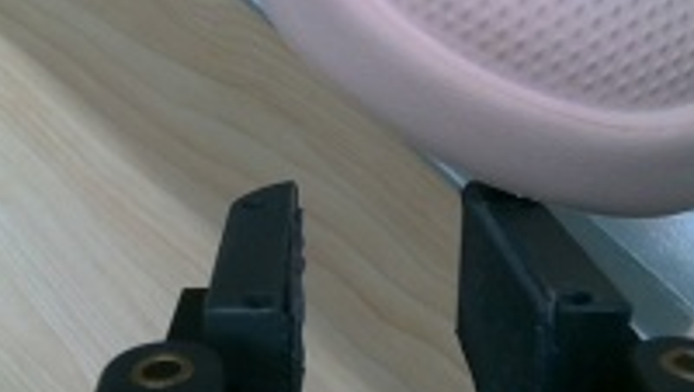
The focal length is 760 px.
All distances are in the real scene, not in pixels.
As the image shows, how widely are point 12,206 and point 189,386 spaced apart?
28.0 centimetres

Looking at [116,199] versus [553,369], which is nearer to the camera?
[553,369]

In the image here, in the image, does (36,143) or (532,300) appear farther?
(36,143)

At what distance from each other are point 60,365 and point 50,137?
0.320ft

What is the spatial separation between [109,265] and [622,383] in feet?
0.885

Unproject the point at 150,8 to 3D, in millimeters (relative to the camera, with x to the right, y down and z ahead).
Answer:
(-87, -83, 330)

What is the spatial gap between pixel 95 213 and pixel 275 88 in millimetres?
94

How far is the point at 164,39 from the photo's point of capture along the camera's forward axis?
1.076 ft

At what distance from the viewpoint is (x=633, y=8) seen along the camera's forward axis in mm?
94

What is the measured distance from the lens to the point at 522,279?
83mm

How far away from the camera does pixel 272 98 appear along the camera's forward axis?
1.064ft

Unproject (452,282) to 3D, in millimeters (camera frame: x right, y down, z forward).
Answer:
(43, 36, 314)

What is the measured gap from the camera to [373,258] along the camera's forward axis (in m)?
0.314

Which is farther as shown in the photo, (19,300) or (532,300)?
(19,300)

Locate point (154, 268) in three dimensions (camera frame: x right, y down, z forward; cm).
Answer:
(-8.1, 3.1, 31.2)

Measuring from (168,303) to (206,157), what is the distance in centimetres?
6.3

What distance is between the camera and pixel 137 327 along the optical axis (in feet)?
1.013

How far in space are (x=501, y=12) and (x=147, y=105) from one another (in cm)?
25.3

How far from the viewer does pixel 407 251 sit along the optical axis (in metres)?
0.315

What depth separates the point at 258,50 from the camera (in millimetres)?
328

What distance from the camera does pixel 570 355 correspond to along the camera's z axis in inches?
3.01
